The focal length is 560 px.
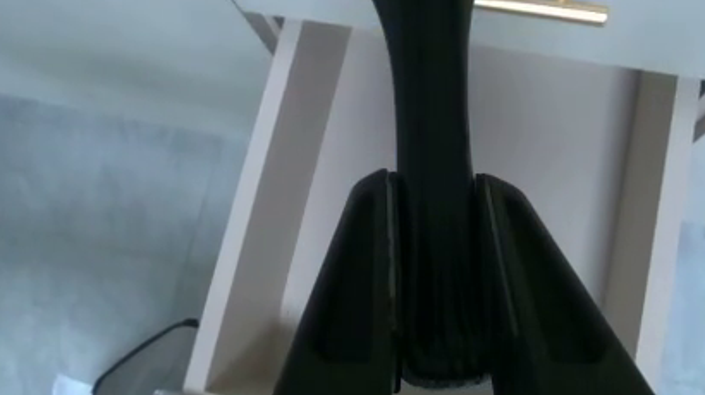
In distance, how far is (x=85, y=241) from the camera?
3.725 ft

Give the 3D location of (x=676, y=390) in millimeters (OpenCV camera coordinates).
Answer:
(520, 311, 862)

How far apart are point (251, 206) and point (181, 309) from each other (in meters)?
0.66

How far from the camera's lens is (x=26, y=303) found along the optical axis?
114.0cm

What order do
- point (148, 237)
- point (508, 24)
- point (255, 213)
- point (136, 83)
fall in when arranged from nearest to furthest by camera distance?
point (508, 24)
point (255, 213)
point (136, 83)
point (148, 237)

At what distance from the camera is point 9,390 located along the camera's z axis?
1124mm

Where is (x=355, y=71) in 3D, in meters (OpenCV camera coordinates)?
(0.003, -0.137, 0.619)

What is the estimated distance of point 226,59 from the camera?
562mm

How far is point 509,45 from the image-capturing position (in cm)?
41.0

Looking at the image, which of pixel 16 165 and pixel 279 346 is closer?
pixel 279 346

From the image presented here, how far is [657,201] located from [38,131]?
1.17m

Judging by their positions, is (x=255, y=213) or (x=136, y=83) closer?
(x=255, y=213)

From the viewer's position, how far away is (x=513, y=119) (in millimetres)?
613

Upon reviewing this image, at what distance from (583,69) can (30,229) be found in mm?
1070

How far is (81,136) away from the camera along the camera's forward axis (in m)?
1.17

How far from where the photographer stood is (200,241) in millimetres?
1085

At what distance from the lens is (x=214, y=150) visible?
1110mm

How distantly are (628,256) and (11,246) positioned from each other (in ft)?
3.74

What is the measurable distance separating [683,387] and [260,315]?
0.72 metres

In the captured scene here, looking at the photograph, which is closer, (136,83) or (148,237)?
(136,83)

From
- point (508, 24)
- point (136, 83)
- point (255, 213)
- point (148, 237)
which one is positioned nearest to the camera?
point (508, 24)

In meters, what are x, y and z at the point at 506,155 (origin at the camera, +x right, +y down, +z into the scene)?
(0.168, -0.046, 0.608)

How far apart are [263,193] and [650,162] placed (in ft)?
1.14
